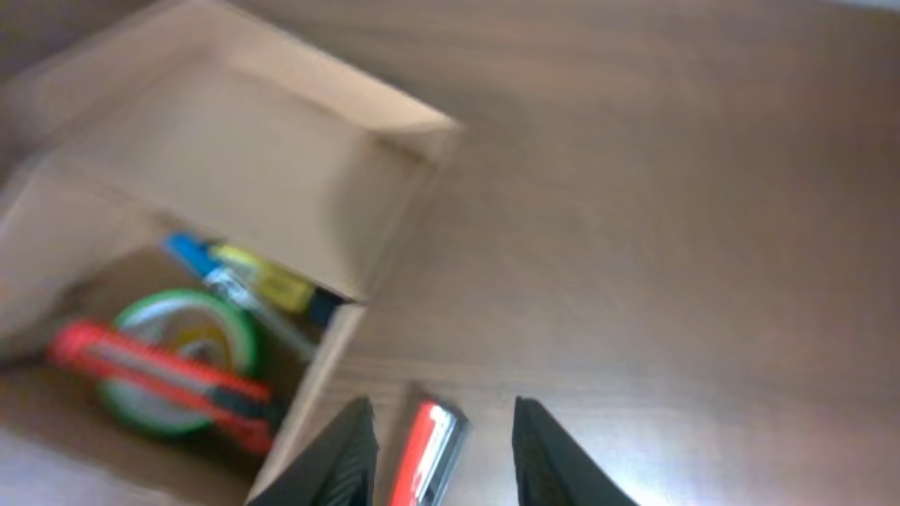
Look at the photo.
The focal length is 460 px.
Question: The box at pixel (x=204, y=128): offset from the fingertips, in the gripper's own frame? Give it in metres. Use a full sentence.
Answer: The hand-frame displacement from the fingertips to the box at pixel (x=204, y=128) is 0.154 meters to the left, 0.023 meters up and 0.220 meters forward.

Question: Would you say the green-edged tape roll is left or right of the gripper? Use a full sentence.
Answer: Horizontally, the green-edged tape roll is offset from the gripper to the left.

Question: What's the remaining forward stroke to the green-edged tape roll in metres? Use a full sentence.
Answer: Projected onto the approach axis, the distance from the fingertips to the green-edged tape roll comes to 0.205 meters.

